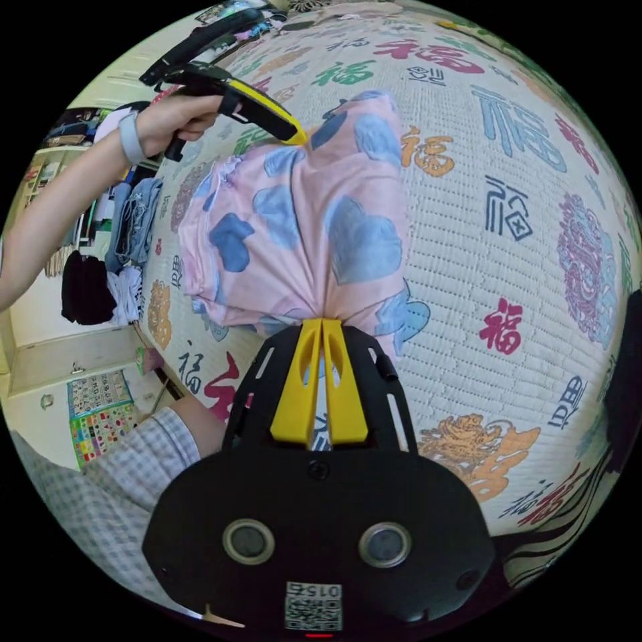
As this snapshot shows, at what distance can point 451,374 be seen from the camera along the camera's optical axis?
13.4 cm

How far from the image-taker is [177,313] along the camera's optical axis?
29.7 centimetres

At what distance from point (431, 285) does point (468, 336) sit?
5.3cm

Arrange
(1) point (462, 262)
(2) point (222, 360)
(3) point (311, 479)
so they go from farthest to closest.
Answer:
1. (2) point (222, 360)
2. (1) point (462, 262)
3. (3) point (311, 479)

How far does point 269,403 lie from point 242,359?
0.591 feet

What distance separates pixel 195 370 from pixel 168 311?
154mm

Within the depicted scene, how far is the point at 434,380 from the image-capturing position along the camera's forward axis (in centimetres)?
14.1

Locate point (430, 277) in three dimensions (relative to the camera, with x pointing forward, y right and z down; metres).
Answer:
(0.133, 0.085, -0.038)

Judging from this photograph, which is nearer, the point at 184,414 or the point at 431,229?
the point at 431,229

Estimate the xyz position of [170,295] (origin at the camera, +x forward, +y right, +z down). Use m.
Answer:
(0.306, -0.312, -0.061)

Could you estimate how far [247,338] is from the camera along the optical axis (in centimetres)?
21.9

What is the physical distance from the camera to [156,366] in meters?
1.274

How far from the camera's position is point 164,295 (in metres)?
0.323

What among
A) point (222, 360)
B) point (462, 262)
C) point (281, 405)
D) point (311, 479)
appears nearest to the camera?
point (311, 479)

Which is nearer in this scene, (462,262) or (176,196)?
(462,262)

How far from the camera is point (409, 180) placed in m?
0.124

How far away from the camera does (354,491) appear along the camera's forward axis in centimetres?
3.9

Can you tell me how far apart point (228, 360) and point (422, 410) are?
24.4 centimetres

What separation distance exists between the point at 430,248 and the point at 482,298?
59mm

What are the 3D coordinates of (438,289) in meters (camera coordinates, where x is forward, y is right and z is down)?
(0.132, 0.091, -0.029)

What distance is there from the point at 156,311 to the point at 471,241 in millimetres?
576

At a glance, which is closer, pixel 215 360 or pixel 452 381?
pixel 452 381

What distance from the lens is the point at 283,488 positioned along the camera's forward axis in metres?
0.039
